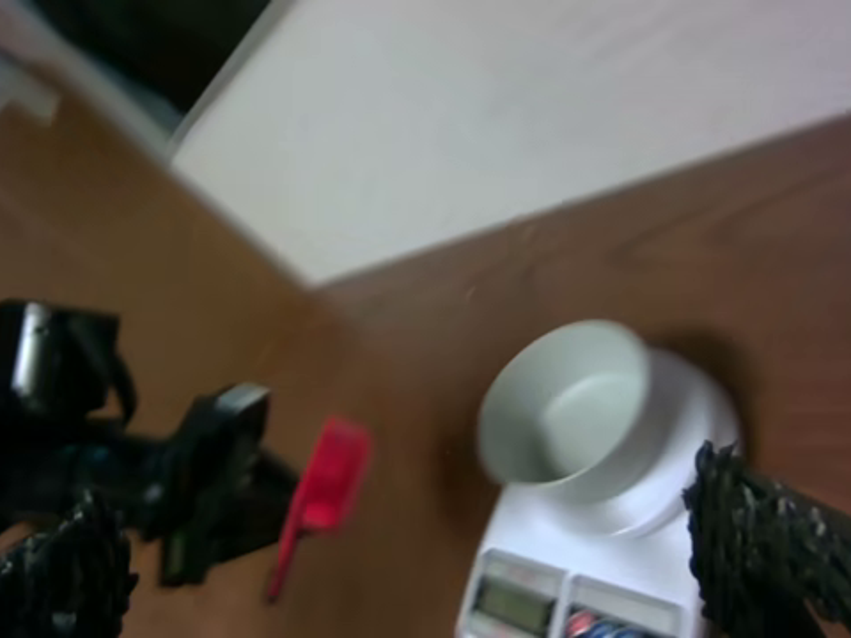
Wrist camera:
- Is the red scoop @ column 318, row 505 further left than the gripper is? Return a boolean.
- true
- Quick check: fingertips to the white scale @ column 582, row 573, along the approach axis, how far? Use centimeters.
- 18 centimeters
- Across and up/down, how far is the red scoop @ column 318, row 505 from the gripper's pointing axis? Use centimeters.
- 4 centimeters left / 16 centimeters down
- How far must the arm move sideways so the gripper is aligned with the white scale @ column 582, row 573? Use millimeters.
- 116 millimeters right
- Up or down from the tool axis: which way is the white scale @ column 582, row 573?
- down
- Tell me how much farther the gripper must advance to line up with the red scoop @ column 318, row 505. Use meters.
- 0.18 meters
